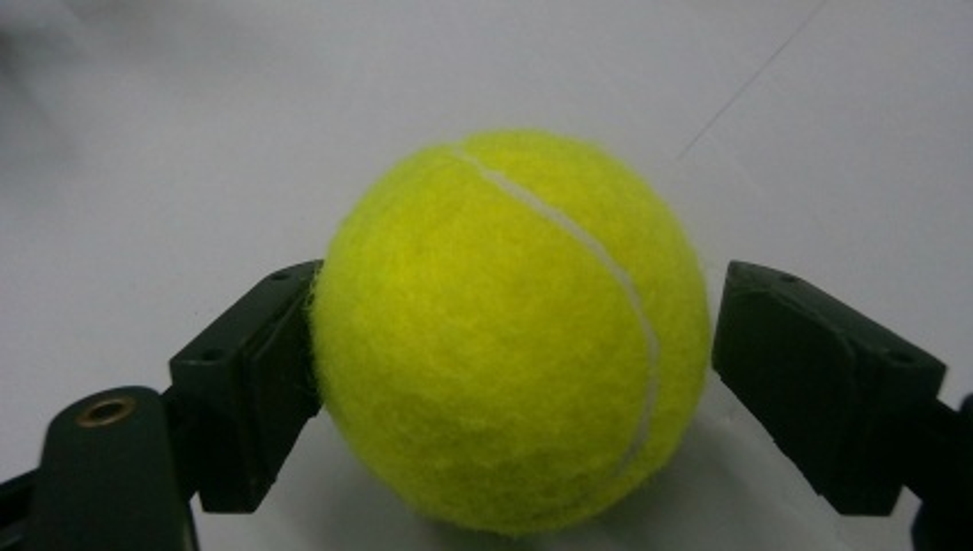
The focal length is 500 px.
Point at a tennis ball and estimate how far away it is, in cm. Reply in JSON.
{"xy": [512, 322], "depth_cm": 5.7}
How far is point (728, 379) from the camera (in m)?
0.09
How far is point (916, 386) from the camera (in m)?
0.06
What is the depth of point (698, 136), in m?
0.16
